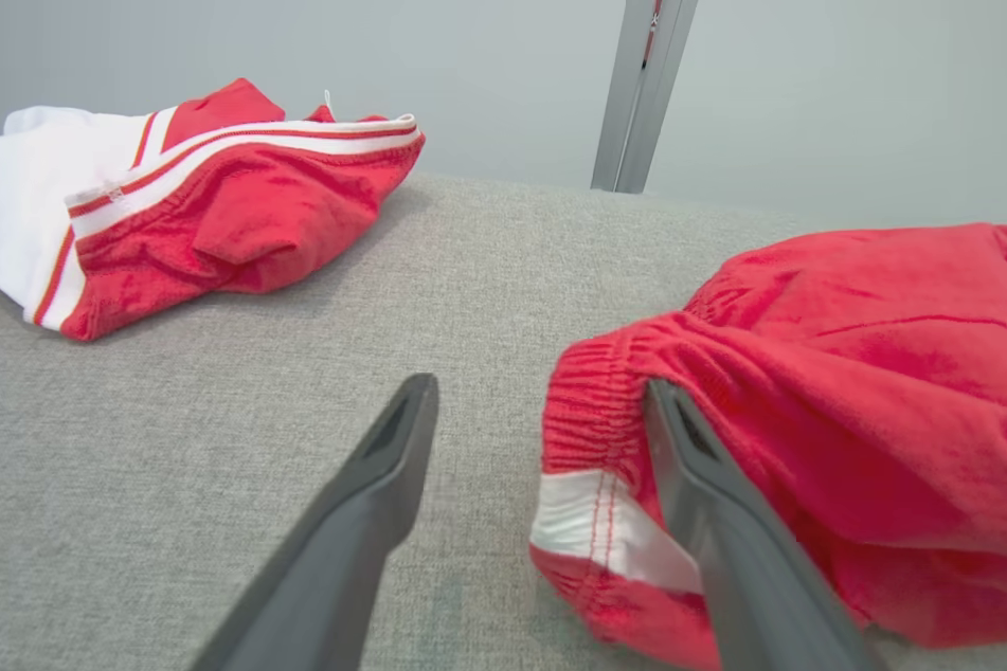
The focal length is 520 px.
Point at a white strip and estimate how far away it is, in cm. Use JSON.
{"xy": [583, 495], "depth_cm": 11.3}
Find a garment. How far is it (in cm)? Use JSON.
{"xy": [936, 517], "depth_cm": 10.3}
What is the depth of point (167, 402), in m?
0.18
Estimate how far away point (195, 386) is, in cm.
19.0
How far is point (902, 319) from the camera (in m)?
0.13
